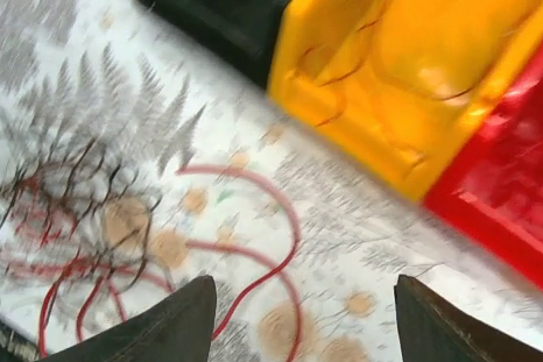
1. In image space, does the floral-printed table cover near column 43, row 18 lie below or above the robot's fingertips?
above
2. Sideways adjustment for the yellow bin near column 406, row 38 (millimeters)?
67 mm right
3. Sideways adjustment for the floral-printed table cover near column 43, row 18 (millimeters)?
213 mm left
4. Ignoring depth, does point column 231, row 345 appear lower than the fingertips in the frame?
yes
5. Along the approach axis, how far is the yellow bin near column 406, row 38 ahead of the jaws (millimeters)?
221 mm
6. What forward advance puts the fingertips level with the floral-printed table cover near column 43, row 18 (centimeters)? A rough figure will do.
28 cm
